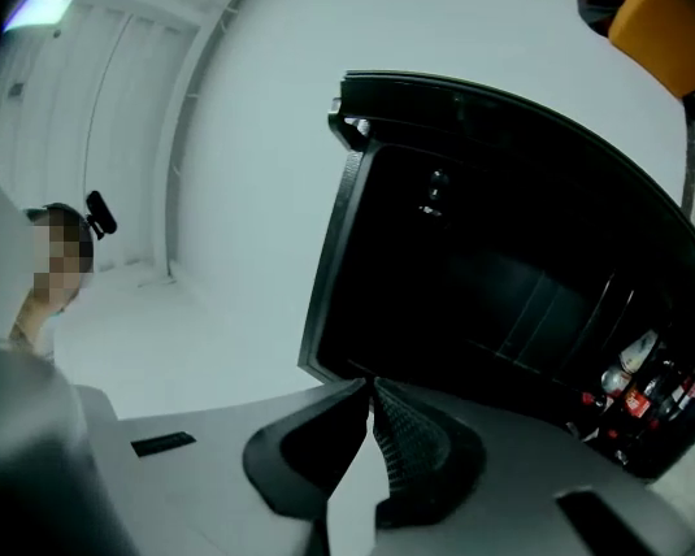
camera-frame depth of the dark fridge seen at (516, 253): 0.336 m
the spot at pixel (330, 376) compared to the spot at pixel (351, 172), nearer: the spot at pixel (351, 172)
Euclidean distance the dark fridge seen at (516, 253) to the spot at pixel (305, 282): 0.640 m
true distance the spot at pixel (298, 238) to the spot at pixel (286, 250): 0.073 m
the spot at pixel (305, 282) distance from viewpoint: 0.706 m
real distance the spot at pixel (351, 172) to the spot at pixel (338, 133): 0.043 m
